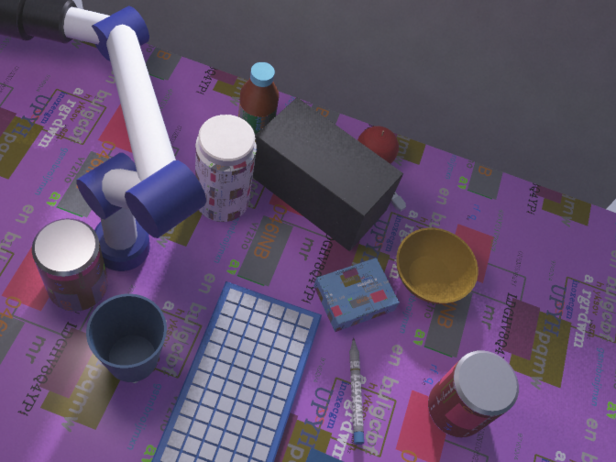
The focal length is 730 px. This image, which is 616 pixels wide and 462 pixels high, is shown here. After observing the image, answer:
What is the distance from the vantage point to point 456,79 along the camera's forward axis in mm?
1232

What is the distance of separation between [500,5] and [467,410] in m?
0.60

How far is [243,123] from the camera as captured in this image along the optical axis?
888mm

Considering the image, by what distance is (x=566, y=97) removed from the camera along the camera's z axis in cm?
118.8

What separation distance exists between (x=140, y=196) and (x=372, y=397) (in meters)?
0.40

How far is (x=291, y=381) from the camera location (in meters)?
0.88

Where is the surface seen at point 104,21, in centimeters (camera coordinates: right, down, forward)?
(-26.7, -27.4, 95.4)

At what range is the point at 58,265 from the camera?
2.650 ft

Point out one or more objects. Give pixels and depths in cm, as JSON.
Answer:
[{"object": "cup", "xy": [127, 335], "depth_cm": 89.0}, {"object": "bottle", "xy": [258, 97], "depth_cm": 94.8}, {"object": "box", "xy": [324, 172], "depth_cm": 93.4}, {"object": "marker", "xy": [356, 394], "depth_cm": 88.7}]

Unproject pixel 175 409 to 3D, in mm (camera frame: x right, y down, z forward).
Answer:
(-153, 207, 846)

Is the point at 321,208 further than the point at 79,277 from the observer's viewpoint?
Yes

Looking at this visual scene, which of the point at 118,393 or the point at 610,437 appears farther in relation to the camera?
the point at 610,437

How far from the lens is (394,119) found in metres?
1.36

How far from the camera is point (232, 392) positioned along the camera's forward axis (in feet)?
2.83

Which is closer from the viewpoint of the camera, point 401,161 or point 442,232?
point 442,232

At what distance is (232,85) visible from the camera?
1.10 meters

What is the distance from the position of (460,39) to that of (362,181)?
37.0 cm

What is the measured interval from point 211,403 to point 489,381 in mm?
318
